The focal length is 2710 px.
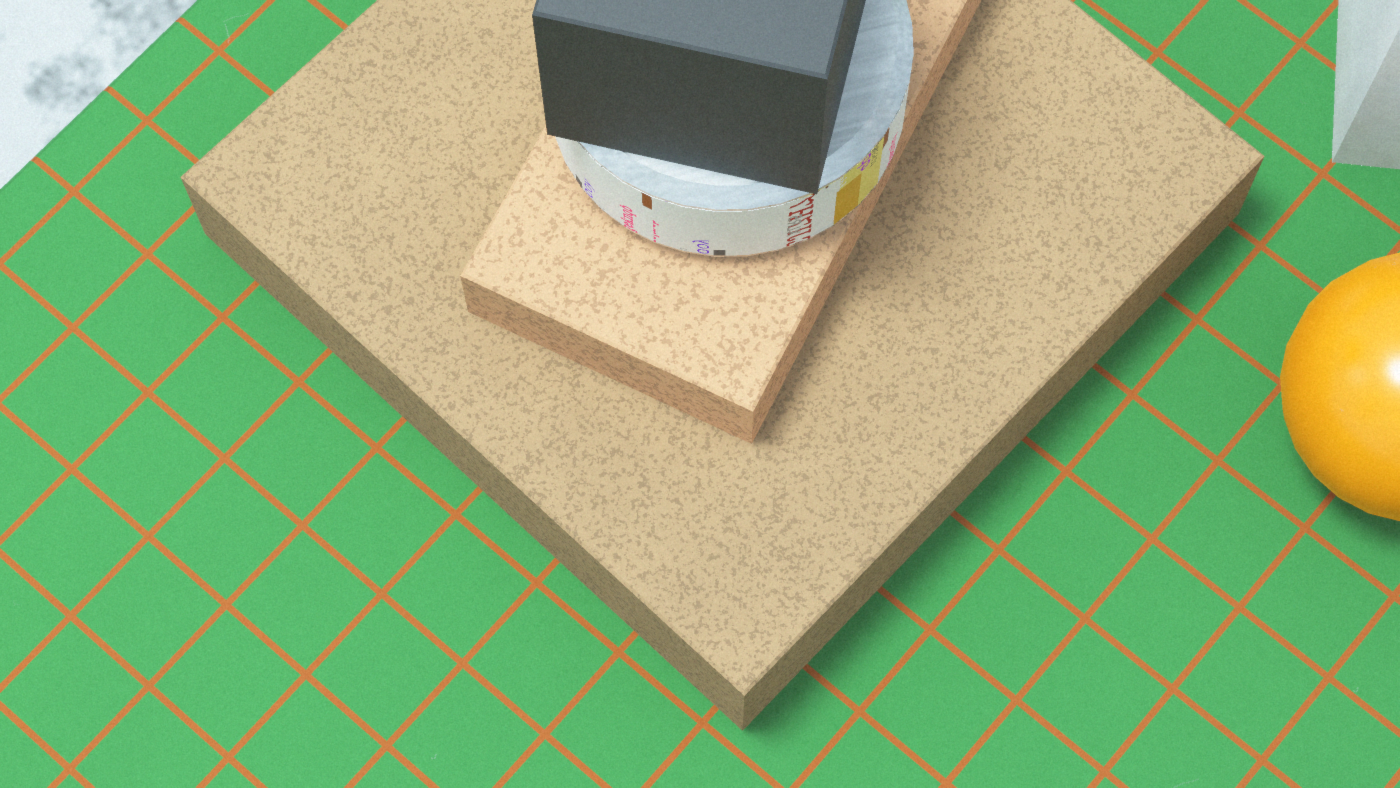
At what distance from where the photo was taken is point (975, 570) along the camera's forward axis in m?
0.674

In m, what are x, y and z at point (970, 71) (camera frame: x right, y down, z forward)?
(0.068, -0.081, 0.681)

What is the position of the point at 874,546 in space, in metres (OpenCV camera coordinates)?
(0.041, 0.036, 0.638)

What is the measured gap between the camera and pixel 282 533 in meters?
0.678

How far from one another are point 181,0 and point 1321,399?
0.897 meters

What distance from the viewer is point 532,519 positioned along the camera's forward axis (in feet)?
2.166

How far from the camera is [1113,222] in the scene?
0.667m

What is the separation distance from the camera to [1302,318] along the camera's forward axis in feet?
2.163

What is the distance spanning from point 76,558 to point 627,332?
156 mm

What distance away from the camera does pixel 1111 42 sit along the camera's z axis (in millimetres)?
684

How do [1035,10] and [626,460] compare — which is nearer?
[626,460]

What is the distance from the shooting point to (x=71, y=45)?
4.595 ft

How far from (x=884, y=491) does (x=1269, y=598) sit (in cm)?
10.5

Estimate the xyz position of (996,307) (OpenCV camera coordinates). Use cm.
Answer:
(7.2, -2.1, 65.9)

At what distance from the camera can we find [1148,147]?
67.4 centimetres

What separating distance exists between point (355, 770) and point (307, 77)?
0.568 feet

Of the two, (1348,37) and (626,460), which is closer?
(626,460)

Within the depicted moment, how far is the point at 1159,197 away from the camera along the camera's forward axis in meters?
0.669

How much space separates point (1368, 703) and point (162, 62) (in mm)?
353

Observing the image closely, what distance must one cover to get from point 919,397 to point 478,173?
0.403 feet
